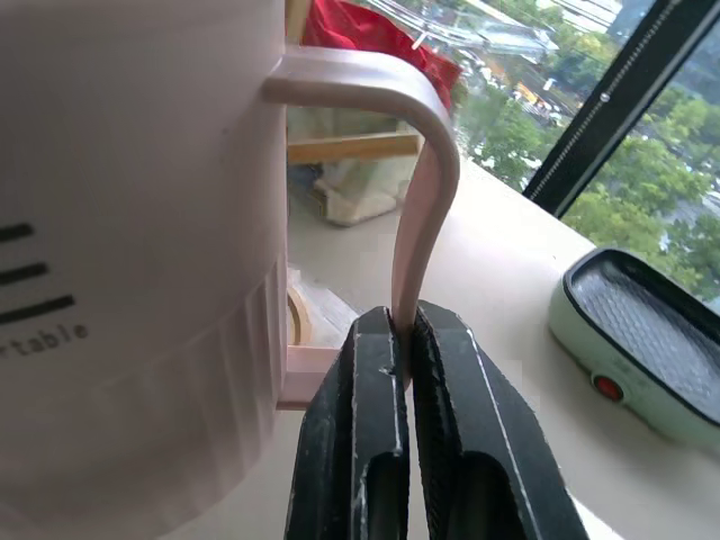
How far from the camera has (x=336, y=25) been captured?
349mm

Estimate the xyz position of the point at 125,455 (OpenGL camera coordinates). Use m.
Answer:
(-0.046, -0.038, -0.089)

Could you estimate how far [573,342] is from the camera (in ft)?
1.132

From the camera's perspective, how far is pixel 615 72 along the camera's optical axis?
23.68 inches

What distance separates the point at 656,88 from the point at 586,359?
479 millimetres

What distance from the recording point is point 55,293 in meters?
0.062

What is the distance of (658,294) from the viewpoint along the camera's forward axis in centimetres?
39.4

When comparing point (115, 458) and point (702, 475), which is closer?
point (115, 458)

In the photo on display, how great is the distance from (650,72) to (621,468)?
537mm

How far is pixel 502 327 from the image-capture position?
352 mm

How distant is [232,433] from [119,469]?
1.01 inches

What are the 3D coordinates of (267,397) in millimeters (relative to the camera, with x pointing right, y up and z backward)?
(-22, -32, -110)

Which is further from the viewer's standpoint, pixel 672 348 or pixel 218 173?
pixel 672 348

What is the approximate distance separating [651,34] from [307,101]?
2.260ft

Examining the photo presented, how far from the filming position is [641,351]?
0.327m

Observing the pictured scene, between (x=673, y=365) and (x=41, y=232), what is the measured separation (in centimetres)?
39.4

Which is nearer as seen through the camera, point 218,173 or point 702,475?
point 218,173

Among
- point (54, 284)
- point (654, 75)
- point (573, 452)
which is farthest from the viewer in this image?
point (654, 75)

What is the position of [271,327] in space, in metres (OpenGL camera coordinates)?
(-0.018, -0.013, -0.100)

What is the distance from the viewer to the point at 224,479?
0.119 metres

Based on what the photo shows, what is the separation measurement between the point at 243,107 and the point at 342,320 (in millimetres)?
238

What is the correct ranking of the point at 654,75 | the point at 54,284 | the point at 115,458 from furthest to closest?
1. the point at 654,75
2. the point at 115,458
3. the point at 54,284

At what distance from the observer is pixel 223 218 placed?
2.89 inches
